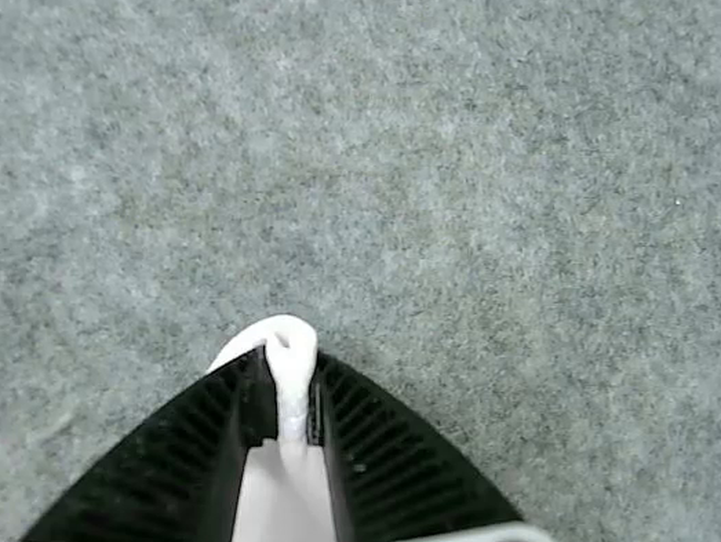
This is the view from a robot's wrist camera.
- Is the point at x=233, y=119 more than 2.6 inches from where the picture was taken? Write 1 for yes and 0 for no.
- 1
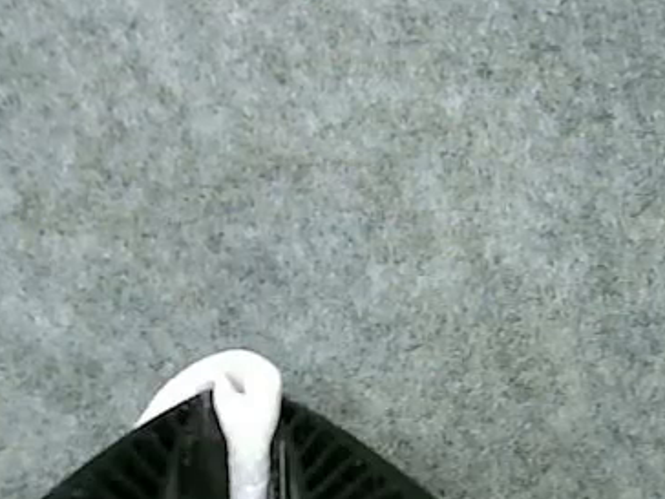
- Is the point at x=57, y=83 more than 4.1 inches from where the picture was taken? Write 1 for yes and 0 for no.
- 1
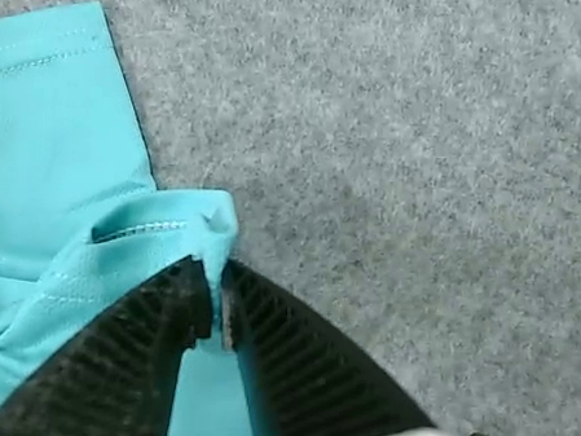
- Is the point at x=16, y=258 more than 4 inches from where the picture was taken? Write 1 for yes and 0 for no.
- 1
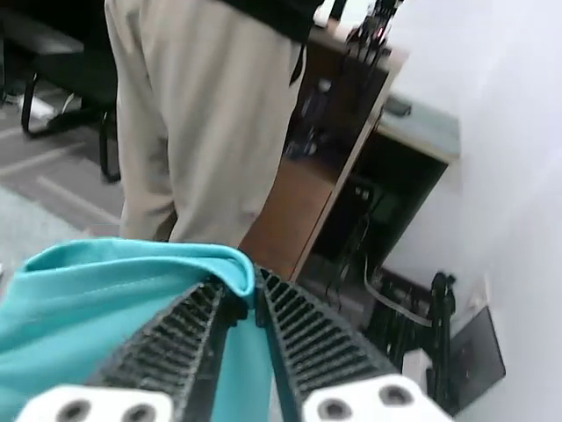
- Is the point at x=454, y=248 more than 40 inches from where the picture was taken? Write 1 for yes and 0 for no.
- 1
